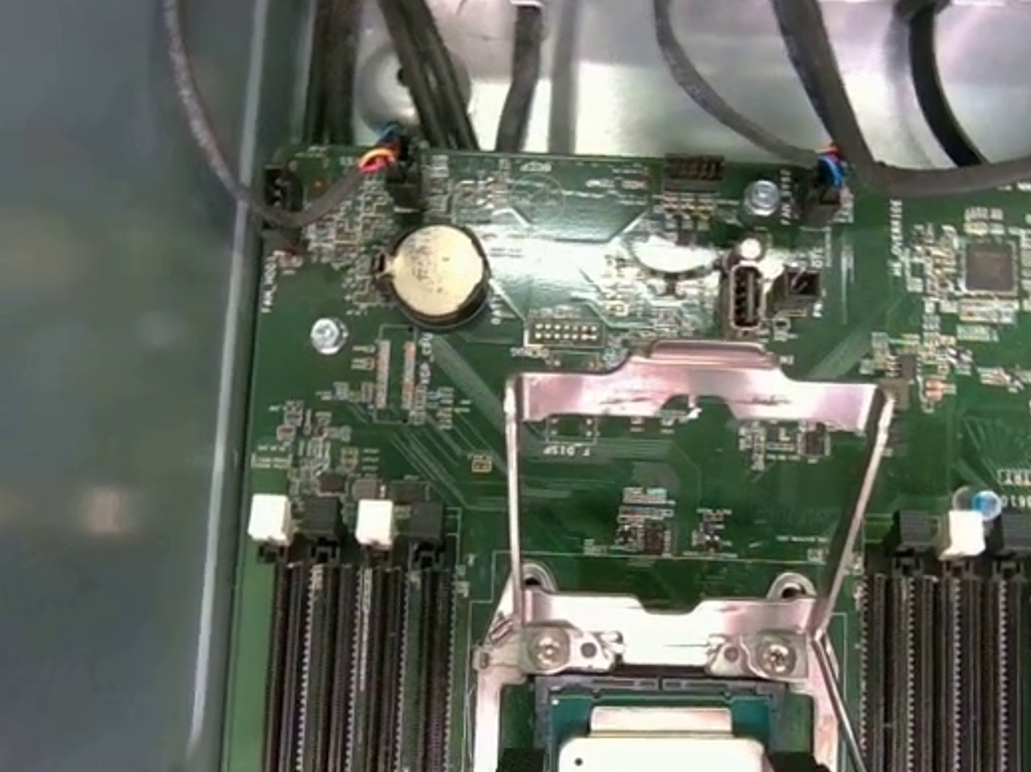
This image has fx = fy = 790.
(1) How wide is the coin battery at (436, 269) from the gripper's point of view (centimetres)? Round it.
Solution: 2
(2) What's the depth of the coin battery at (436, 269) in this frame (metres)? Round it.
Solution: 0.17
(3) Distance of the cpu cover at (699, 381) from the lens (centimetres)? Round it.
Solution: 17
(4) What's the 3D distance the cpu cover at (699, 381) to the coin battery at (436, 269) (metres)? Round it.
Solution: 0.06
